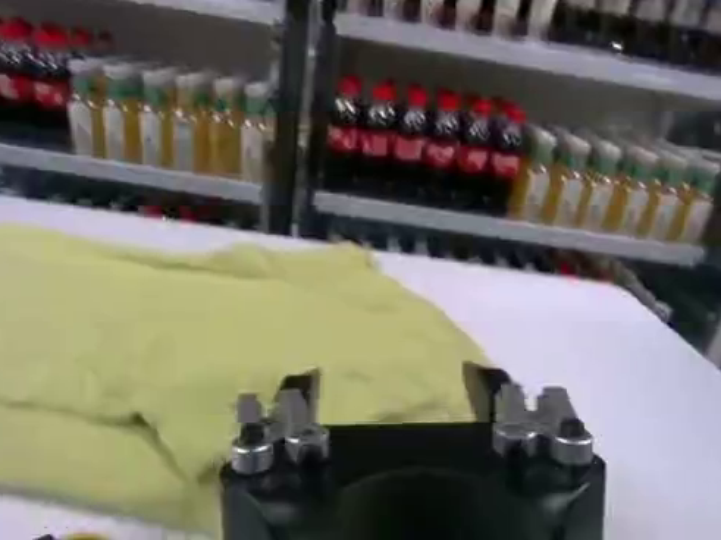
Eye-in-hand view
pixel (530,269) or pixel (422,361) farther away	pixel (530,269)
pixel (150,282) depth value	42 centimeters
depth to pixel (683,157)	104 centimeters
range to pixel (247,288)	43 centimeters
pixel (466,131) camera range	104 centimeters
